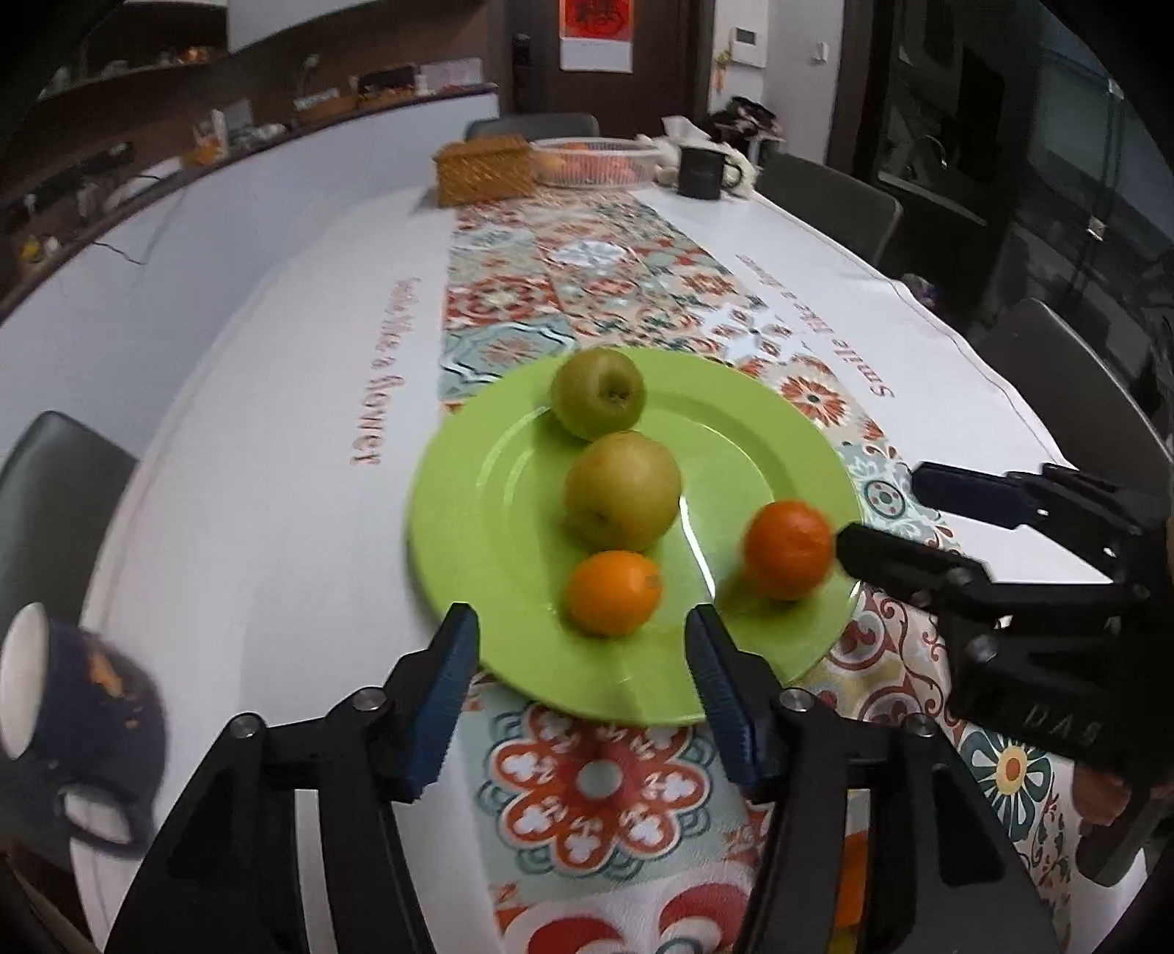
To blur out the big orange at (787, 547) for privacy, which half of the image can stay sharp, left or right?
Left
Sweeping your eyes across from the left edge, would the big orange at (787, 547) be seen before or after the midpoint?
After
